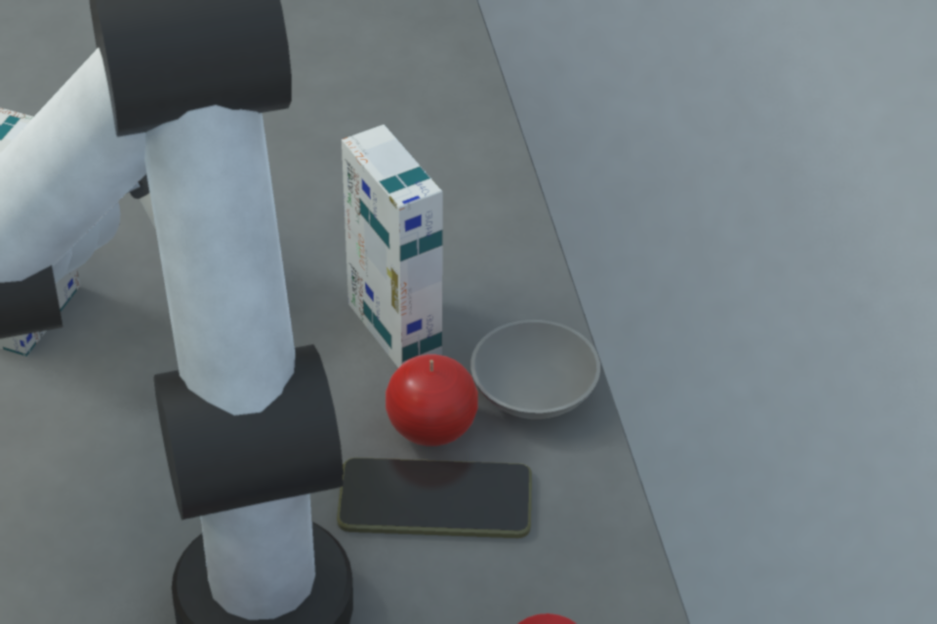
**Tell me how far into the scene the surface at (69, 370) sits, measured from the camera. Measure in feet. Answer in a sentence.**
Along the camera's viewing axis, the surface at (69, 370) is 5.4 feet out.

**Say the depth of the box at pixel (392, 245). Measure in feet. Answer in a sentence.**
The z-distance from the camera to the box at pixel (392, 245) is 5.2 feet.

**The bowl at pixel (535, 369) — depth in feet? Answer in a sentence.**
Relative to the camera, the bowl at pixel (535, 369) sits at a depth of 5.4 feet.

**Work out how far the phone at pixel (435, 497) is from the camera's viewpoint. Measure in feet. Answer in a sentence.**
From the look of it, the phone at pixel (435, 497) is 5.1 feet from the camera.

